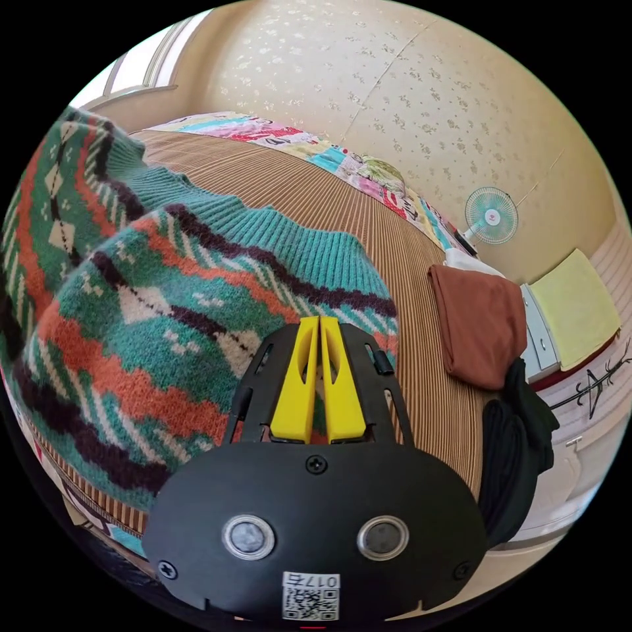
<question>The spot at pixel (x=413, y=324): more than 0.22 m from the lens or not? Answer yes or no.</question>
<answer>Yes</answer>
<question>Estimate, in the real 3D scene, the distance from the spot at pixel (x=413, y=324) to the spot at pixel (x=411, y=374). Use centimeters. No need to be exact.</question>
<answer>9 cm</answer>
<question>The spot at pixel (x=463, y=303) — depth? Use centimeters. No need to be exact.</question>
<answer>32 cm</answer>
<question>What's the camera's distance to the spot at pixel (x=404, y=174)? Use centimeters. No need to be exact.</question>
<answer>91 cm</answer>
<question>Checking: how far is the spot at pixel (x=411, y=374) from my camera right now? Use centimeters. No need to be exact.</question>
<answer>23 cm</answer>
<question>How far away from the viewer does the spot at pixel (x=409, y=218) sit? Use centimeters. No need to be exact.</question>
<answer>61 cm</answer>
